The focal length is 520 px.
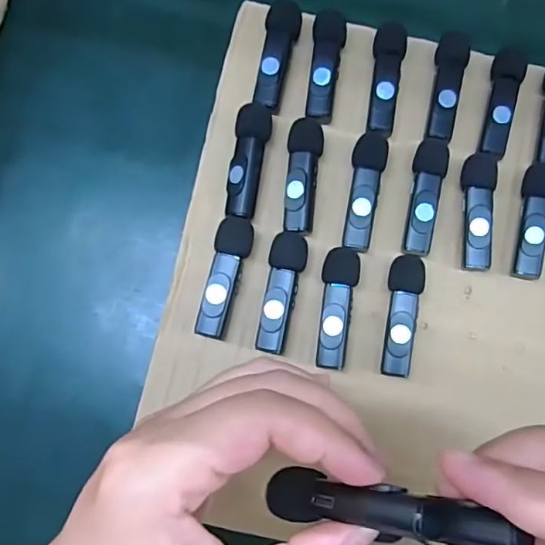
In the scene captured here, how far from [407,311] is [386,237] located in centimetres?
4.7

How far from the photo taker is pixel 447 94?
29.0 centimetres

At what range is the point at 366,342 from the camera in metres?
0.285

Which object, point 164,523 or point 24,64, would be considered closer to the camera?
point 164,523

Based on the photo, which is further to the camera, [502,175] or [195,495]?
[502,175]

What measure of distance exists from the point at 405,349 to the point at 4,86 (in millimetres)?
289

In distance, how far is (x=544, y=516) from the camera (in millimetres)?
131

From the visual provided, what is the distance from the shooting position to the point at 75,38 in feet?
1.155

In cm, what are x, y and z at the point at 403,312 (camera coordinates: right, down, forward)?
(7.0, 2.1, 27.0)

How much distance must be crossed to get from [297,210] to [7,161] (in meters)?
0.186

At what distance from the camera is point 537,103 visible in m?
0.296

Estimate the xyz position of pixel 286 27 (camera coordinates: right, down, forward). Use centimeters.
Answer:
(1.0, -14.0, 30.9)

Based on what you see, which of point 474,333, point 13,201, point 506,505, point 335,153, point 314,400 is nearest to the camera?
point 506,505

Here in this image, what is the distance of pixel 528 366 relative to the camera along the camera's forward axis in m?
0.271

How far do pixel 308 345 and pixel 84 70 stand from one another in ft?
0.723

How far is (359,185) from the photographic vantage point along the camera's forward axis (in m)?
0.285

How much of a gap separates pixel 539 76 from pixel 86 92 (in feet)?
0.896

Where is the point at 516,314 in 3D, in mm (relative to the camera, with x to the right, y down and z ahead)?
(137, 23, 278)

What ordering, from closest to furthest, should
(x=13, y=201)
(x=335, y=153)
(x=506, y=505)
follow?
(x=506, y=505)
(x=335, y=153)
(x=13, y=201)

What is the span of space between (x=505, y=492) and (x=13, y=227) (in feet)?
1.028

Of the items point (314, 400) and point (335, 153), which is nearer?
point (314, 400)

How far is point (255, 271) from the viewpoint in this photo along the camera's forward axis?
29.8 centimetres

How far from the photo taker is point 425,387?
275 millimetres
